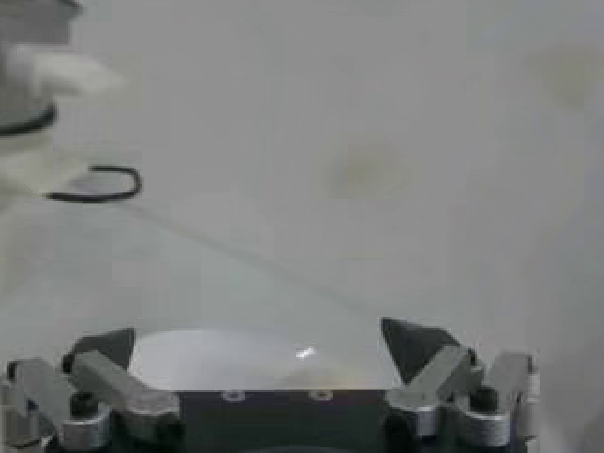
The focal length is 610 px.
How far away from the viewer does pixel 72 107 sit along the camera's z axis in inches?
27.04

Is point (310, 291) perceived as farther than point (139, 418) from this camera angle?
Yes

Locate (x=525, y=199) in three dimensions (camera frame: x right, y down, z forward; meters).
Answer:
(0.242, -0.030, 0.694)

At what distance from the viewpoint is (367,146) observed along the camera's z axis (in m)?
0.69

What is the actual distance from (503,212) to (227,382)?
1.290 ft

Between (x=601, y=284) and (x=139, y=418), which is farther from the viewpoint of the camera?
(x=601, y=284)

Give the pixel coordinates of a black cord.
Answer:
(94,185)

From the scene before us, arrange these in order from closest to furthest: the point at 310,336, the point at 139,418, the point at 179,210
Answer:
the point at 139,418
the point at 310,336
the point at 179,210

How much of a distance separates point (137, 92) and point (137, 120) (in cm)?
3.2

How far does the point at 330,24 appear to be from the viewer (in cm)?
65.8

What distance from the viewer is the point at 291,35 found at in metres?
0.66

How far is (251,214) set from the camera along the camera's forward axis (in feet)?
2.32

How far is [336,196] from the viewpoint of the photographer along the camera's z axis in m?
0.70

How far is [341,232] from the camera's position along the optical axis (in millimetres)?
709

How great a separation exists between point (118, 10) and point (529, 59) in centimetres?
45.1

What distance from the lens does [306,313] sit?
67.2cm

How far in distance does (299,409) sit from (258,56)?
1.838 feet

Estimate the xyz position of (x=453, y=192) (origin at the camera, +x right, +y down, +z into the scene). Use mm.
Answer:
(166, -39, 695)
